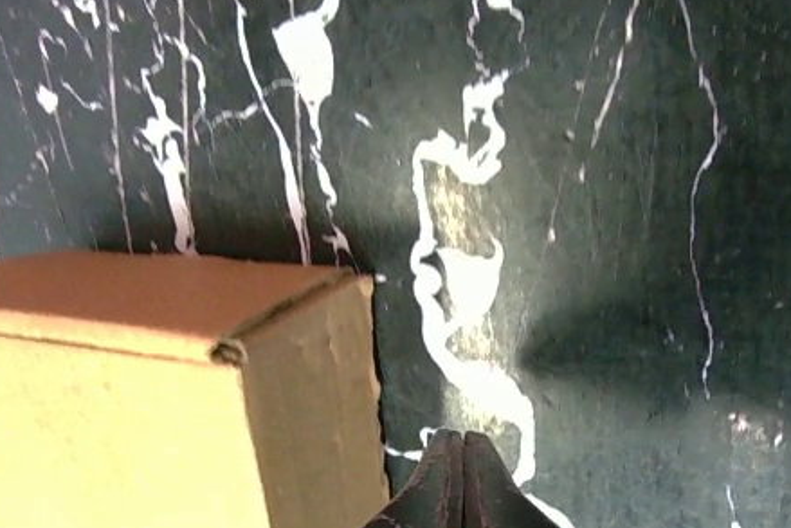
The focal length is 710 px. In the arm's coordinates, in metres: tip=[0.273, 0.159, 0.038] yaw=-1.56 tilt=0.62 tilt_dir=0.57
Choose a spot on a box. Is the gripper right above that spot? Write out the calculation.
Box: pixel (136, 406)
Where the gripper would land: (506, 404)
Error right in the image ≈ -0.060 m
Error up in the image ≈ 0.014 m
Image right, in the arm's axes = (cos(yaw), sin(yaw)) = (cos(-1.56), sin(-1.56)) = (0.011, -1.000)
Image up, in the arm's axes = (-sin(yaw), cos(yaw)) = (1.000, 0.011)
Move = error right × image right + error up × image up = -0.060 × (0.011, -1.000) + 0.014 × (1.000, 0.011) = (0.013, 0.060) m
Goal = tip + move = (0.273, 0.159) + (0.013, 0.060) = (0.286, 0.219) m
Length of the move = √(0.013² + 0.060²) = 0.061 m
Lined up (within 0.02 m)? 0.061 ≥ 0.02, so no
